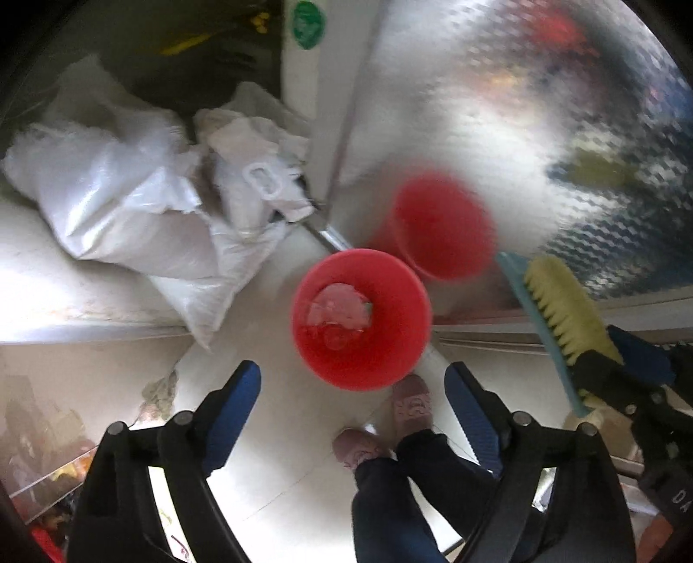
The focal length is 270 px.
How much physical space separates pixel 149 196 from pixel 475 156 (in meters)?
0.302

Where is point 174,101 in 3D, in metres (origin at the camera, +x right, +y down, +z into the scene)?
(-0.234, -0.253, 0.226)

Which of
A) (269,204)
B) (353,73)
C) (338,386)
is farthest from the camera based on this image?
(269,204)

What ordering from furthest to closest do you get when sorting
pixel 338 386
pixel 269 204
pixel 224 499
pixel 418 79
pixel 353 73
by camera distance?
pixel 224 499
pixel 269 204
pixel 338 386
pixel 353 73
pixel 418 79

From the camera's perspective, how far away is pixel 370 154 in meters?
0.267

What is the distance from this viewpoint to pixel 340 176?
1.148ft

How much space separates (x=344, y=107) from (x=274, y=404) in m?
0.607

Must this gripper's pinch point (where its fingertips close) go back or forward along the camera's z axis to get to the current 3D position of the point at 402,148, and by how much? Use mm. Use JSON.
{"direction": "forward", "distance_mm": 94}

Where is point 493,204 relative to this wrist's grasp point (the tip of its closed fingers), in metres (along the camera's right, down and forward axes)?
(0.124, -0.110, 0.067)

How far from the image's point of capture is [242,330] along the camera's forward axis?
58.5 cm

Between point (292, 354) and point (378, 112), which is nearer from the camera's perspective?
point (378, 112)

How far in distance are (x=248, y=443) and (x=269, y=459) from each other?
6.8cm

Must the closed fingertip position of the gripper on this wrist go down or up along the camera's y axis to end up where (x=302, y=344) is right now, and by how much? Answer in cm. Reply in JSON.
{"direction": "down", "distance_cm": 4.9}

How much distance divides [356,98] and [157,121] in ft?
0.662

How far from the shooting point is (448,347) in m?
0.576

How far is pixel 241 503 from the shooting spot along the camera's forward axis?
0.528 metres

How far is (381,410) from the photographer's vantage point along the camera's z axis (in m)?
0.625

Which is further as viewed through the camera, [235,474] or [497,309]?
[235,474]

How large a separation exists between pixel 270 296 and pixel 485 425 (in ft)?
1.923

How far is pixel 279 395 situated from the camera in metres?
0.584

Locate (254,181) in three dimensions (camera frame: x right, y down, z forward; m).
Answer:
(-0.149, -0.171, 0.368)

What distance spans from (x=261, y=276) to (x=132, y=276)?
0.312m

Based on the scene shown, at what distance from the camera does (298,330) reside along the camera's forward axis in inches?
16.18

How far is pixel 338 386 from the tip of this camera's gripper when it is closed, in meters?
0.266

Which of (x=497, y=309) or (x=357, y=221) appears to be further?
(x=357, y=221)

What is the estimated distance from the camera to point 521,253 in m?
0.212

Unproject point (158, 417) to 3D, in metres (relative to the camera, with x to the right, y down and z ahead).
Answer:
(-0.508, 0.334, 0.507)
